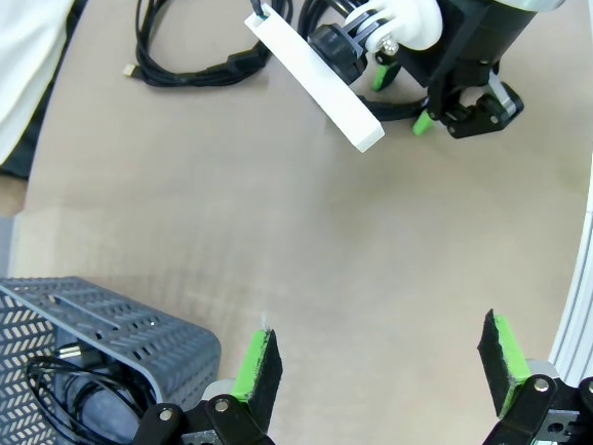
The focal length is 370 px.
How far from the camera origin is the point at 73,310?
0.841 ft

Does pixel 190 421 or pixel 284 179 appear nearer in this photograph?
pixel 190 421

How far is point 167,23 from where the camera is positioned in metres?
0.349

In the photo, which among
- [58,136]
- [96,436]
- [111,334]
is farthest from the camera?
[58,136]

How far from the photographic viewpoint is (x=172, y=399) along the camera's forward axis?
0.726 ft

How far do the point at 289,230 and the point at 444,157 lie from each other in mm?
148

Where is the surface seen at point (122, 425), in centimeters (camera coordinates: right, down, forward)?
(-19.2, 22.6, 33.9)

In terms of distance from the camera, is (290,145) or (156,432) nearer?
(156,432)

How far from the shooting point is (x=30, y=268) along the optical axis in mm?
374

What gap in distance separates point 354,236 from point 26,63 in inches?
16.31

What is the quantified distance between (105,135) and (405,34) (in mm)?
334

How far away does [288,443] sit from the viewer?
1.026 ft

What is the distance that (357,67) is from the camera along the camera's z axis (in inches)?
5.40

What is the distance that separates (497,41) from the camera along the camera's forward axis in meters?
0.146

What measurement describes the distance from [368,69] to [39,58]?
373 millimetres

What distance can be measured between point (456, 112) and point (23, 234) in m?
0.481

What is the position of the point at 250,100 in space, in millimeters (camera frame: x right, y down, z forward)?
(-42, -112, 329)

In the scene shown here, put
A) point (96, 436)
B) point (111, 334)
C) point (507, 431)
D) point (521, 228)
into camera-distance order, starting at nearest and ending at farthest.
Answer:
point (507, 431), point (111, 334), point (521, 228), point (96, 436)

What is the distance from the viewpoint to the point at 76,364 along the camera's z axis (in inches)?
12.90

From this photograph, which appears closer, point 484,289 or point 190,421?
point 190,421

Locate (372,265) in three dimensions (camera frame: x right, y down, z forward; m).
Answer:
(0.064, 0.036, 0.306)

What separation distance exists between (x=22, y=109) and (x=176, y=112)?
0.215m

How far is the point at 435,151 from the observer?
299 millimetres
